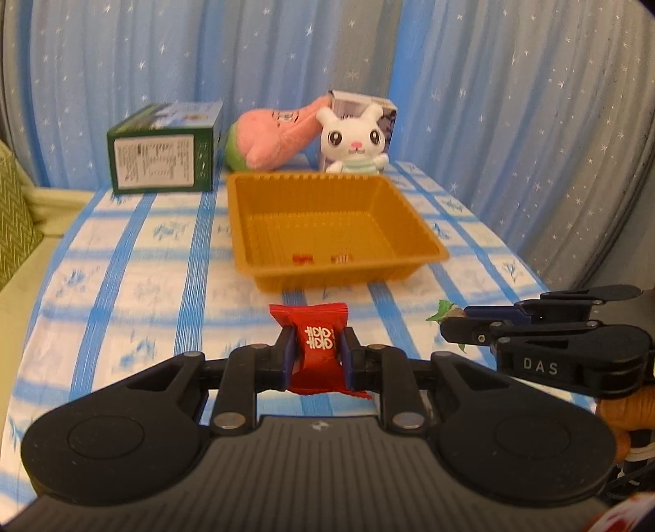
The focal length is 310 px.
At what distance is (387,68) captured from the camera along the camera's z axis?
669mm

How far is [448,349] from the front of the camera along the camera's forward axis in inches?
13.11

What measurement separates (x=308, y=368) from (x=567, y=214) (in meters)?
1.31

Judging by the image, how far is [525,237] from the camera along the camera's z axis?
1004 millimetres

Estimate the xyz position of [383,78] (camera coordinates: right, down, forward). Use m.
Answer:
(0.168, -0.471, 0.686)

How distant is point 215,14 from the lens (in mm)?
597

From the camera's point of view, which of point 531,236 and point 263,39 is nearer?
point 263,39

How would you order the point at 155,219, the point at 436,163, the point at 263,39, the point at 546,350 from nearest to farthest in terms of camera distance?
1. the point at 546,350
2. the point at 155,219
3. the point at 263,39
4. the point at 436,163

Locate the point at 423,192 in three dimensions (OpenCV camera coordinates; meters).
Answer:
(0.245, -0.157, 0.677)

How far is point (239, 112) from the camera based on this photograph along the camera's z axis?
2.493ft

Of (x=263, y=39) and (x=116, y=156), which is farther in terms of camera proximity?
(x=263, y=39)

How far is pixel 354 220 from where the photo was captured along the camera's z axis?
19.94 inches

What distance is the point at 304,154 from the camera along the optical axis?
0.71 m

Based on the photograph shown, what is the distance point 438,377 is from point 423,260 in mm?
298

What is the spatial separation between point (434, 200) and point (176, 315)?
1.893 ft

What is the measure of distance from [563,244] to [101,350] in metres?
1.47

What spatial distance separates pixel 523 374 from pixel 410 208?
35.7 cm

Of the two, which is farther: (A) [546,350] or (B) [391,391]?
(A) [546,350]

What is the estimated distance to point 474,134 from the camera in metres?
0.77

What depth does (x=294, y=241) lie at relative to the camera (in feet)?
1.45

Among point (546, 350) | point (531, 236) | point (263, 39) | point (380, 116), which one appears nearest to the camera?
point (546, 350)

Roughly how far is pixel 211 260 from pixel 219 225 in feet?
0.28

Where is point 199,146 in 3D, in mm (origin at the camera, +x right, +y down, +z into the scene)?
(-202, -191, 466)
